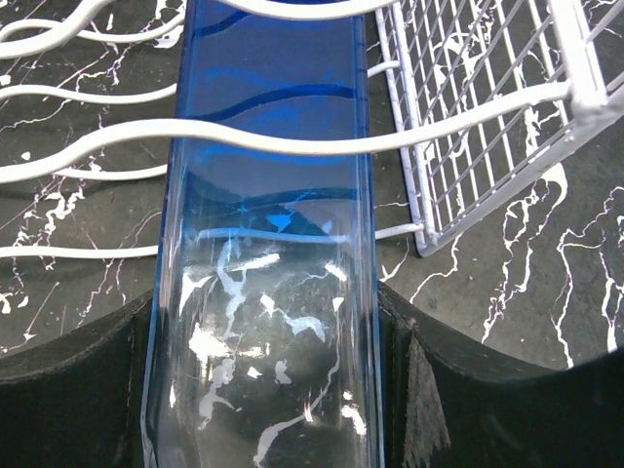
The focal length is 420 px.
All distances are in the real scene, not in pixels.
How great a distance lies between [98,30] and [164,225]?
17.7 cm

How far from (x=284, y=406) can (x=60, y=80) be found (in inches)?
8.47

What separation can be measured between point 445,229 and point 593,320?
0.279 ft

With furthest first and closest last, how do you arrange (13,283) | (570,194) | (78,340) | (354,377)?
(570,194), (13,283), (354,377), (78,340)

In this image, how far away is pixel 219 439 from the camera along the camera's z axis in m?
0.10

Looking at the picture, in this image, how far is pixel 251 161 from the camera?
4.82 inches

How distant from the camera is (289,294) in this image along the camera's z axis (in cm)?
11.3

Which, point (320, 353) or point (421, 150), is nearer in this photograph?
point (320, 353)

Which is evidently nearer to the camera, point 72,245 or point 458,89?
point 72,245

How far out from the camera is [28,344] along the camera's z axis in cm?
18.7

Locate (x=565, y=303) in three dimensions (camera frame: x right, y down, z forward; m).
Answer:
(0.119, 0.033, 0.203)

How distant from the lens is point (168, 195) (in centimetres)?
12.0

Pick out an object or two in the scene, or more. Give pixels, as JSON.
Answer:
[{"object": "blue glass wine bottle", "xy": [265, 224]}, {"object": "white wire wine rack", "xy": [505, 108]}]

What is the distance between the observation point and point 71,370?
0.07 m

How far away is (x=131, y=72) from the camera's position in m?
0.23

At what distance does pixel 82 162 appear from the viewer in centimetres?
21.0

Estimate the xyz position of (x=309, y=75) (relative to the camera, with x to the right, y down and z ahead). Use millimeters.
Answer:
(-1, -49, 131)

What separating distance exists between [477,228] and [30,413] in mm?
197
